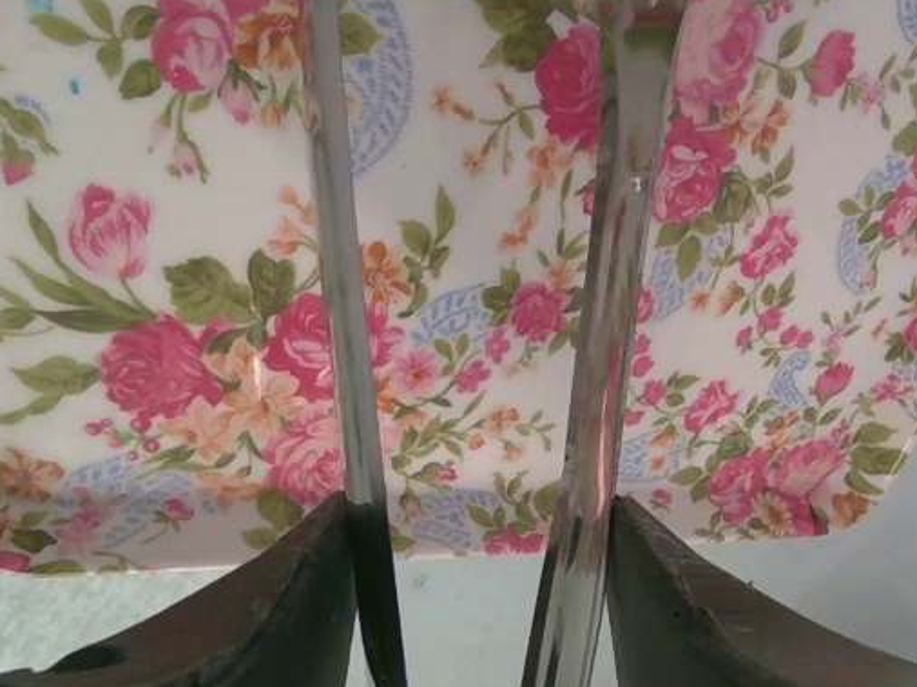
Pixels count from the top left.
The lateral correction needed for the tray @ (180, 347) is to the left.
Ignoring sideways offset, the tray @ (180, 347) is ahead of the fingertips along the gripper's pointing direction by 46 mm.
